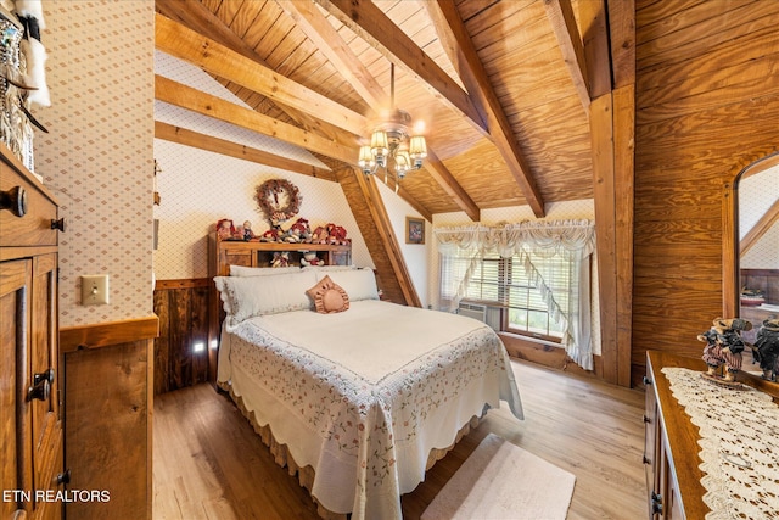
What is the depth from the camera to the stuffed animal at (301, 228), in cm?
340.6
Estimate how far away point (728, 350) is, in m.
1.24
